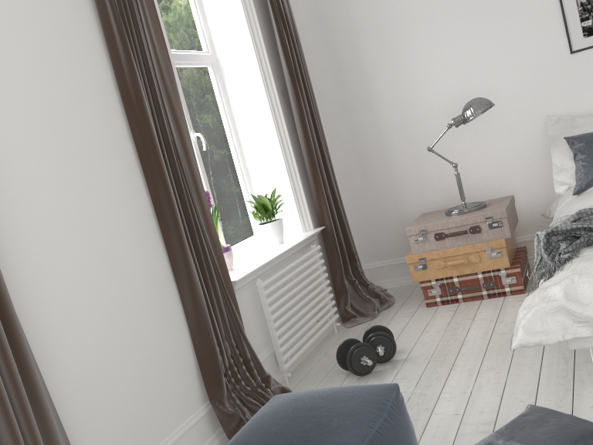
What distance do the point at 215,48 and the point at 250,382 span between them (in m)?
2.36

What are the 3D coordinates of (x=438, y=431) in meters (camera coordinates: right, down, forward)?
(0.58, 0.85, 2.77)

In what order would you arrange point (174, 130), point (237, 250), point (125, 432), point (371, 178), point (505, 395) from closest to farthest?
point (125, 432), point (505, 395), point (174, 130), point (237, 250), point (371, 178)

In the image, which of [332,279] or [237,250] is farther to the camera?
[332,279]

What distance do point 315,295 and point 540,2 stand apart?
2438 mm

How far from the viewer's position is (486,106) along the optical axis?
4.27 meters

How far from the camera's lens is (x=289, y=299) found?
4.19 m

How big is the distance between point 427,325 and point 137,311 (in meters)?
1.96

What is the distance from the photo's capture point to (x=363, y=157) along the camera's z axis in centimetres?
523

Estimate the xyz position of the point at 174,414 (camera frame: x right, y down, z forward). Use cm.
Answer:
(-53, 84, 297)

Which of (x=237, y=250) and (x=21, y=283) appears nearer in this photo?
(x=21, y=283)

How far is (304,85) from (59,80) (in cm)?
228

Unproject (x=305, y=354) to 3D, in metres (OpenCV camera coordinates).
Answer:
(0.05, 0.81, 4.18)

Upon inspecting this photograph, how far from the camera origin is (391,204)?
17.1ft

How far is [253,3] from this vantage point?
4.52 meters

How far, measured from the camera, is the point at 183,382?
308 centimetres

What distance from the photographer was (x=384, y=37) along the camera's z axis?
4987 millimetres

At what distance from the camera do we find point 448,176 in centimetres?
502

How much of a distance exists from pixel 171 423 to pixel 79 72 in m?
1.54

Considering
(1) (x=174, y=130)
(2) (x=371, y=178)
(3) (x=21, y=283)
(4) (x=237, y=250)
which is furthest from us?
(2) (x=371, y=178)

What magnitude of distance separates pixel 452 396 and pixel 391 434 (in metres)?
1.01

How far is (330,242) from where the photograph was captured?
4.70 m

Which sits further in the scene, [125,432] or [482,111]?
[482,111]
